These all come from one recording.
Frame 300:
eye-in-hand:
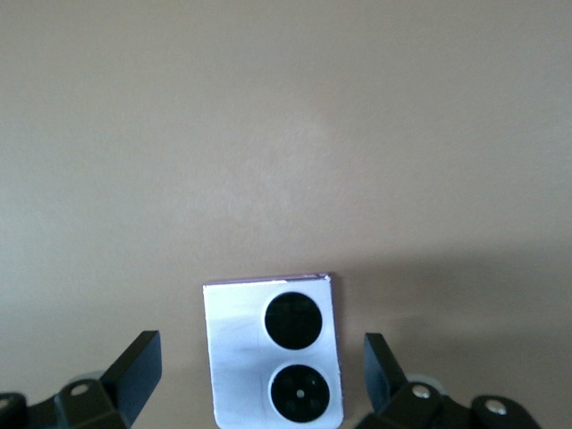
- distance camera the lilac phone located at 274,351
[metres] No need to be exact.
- Estimated at 0.19 m.
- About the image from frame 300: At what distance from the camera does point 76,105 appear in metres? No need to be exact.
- Roughly 0.23 m.
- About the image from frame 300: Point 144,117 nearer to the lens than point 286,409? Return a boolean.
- false
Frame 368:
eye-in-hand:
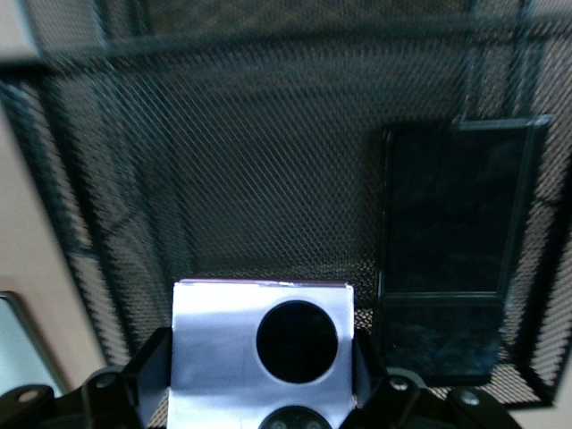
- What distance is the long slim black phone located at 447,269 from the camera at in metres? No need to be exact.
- About 0.19 m from the camera.
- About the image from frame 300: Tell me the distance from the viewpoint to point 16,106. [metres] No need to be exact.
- It's 0.24 m away.
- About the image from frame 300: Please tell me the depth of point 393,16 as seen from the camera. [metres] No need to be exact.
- Roughly 0.21 m from the viewpoint.
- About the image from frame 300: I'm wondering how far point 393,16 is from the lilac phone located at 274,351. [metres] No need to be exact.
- It's about 0.21 m.
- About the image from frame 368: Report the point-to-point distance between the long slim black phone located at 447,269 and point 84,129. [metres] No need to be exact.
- Just about 0.20 m.
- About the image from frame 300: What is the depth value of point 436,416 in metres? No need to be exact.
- 0.10 m from the camera.
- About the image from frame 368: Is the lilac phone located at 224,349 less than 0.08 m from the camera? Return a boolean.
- false
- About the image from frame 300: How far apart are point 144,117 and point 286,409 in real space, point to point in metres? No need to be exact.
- That's roughly 0.20 m.
